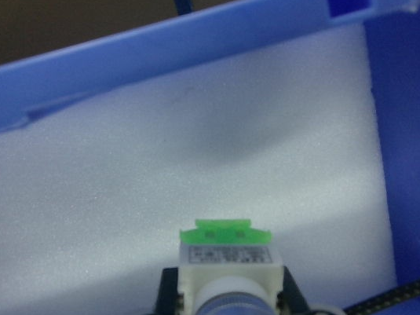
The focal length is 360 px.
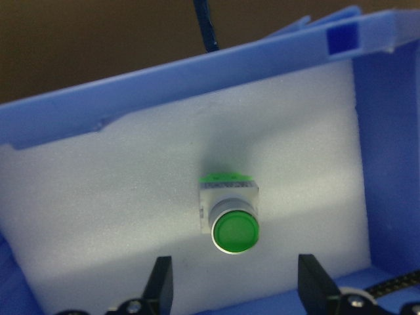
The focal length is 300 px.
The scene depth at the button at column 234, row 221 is 18.3 cm.
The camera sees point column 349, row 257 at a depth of 26.9 cm.
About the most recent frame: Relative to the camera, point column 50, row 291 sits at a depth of 24.7 cm.
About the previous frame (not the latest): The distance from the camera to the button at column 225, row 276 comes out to 13.5 cm.
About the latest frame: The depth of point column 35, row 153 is 22.4 cm.
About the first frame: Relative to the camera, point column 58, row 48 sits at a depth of 21.2 cm.
